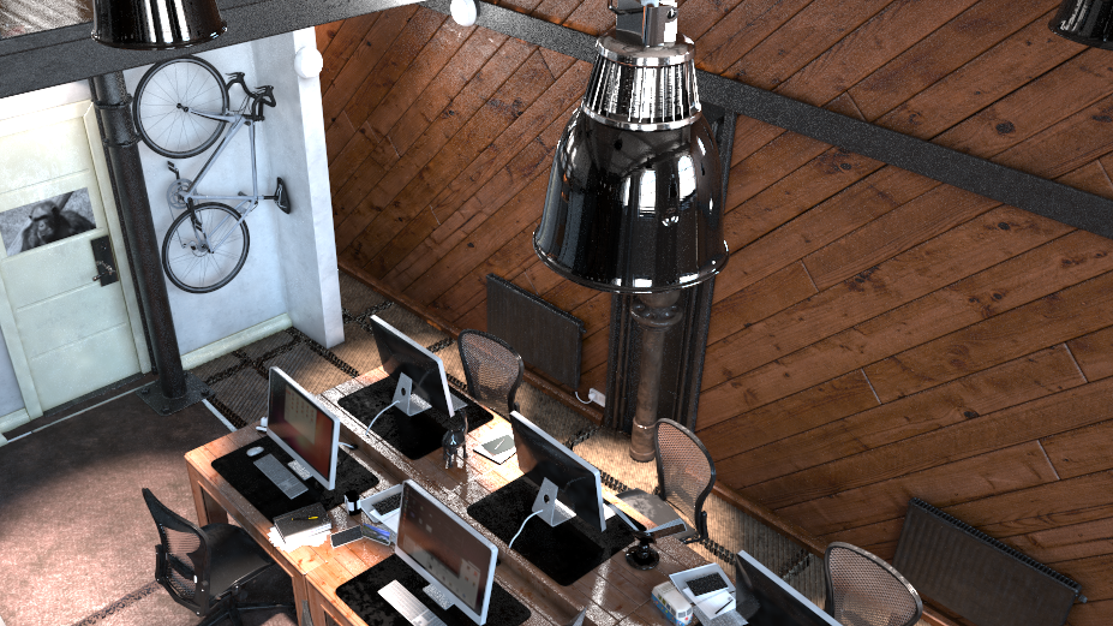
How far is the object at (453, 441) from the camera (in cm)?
653.9
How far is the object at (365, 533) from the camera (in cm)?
598.1
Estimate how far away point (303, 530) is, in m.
5.998
